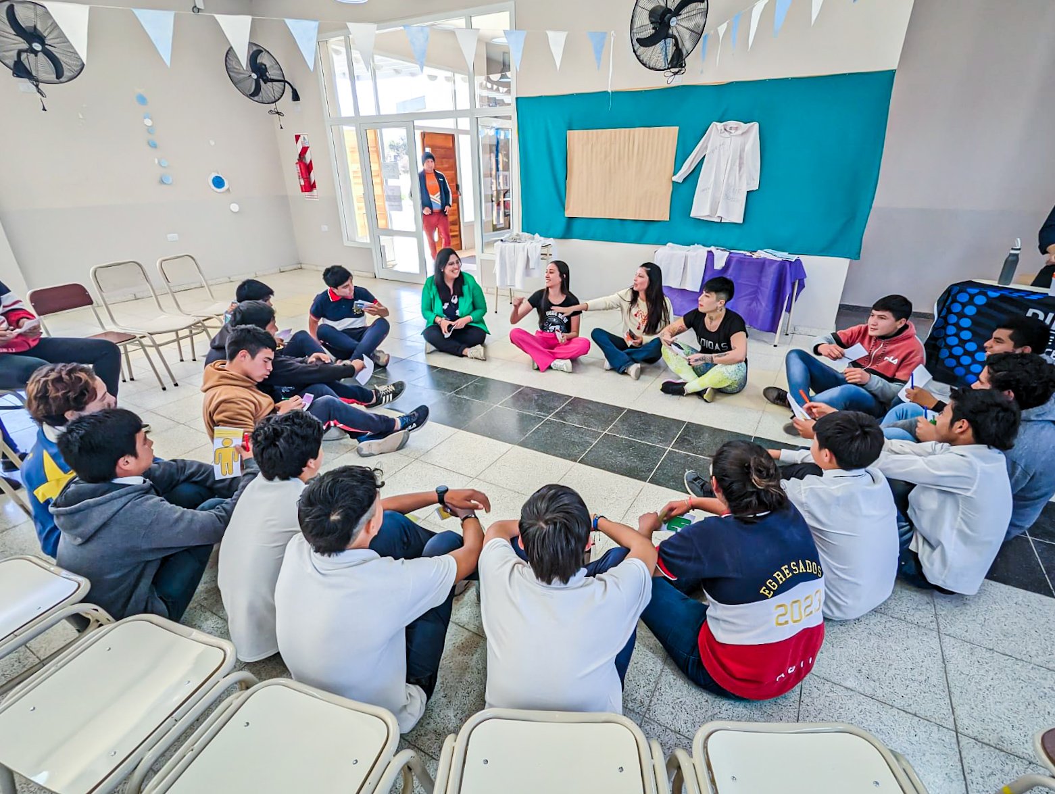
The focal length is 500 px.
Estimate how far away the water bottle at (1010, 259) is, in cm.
335.4
